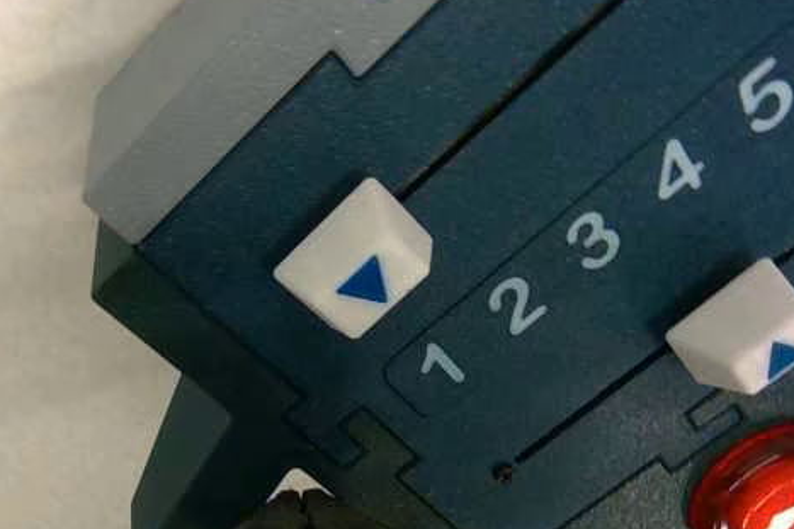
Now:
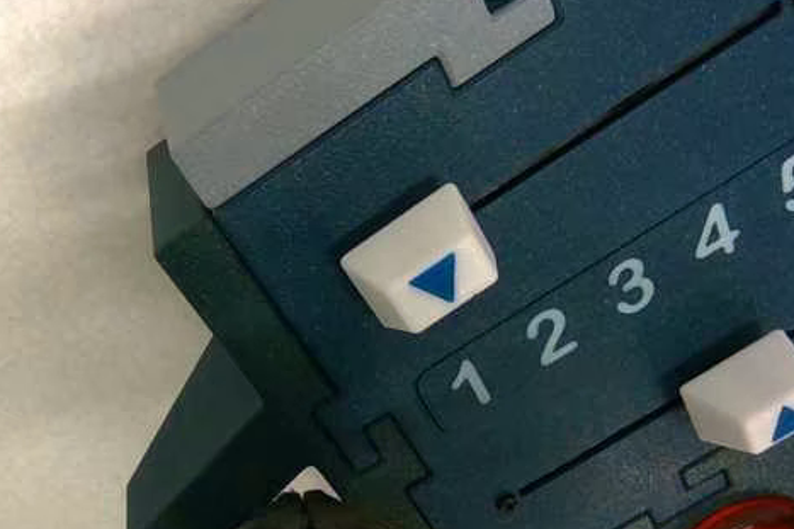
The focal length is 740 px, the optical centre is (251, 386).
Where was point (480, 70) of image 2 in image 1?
moved
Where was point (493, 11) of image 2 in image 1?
moved
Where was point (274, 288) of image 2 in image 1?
moved
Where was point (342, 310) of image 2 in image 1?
moved
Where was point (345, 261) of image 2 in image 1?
moved
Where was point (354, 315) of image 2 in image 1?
moved
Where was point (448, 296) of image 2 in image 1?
moved
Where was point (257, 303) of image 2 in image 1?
moved
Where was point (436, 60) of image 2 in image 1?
moved
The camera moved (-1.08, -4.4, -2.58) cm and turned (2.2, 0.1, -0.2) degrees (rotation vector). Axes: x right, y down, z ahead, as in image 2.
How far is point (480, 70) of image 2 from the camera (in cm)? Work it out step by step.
Match in image 1: it moved, so can't triangulate
Depth ≈ 10.2 cm
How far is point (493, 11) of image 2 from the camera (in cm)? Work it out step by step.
Match in image 1: it moved, so can't triangulate
Depth ≈ 9.9 cm
